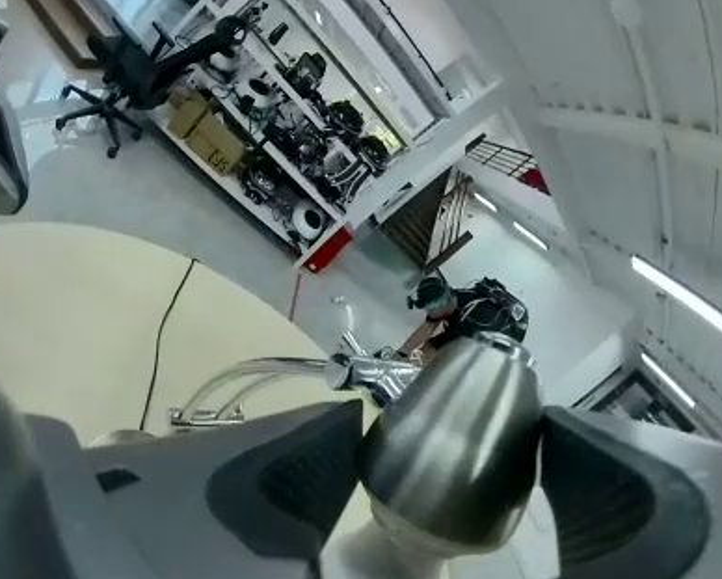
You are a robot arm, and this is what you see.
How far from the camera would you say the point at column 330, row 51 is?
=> 1828 millimetres
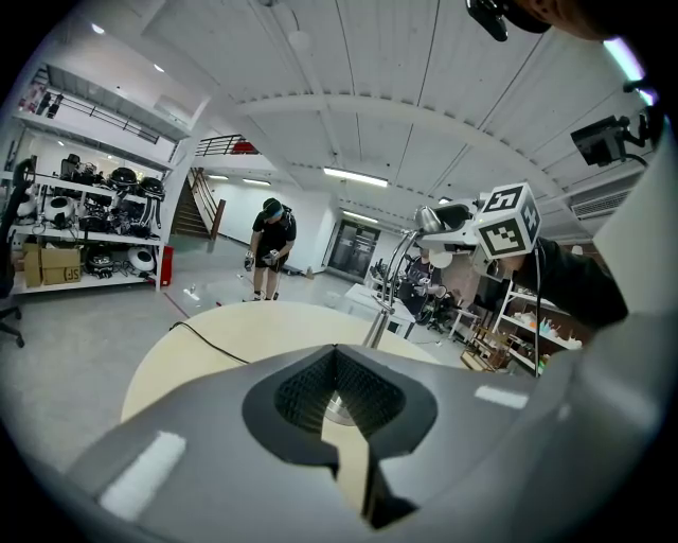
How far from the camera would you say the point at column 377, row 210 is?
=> 5149 millimetres
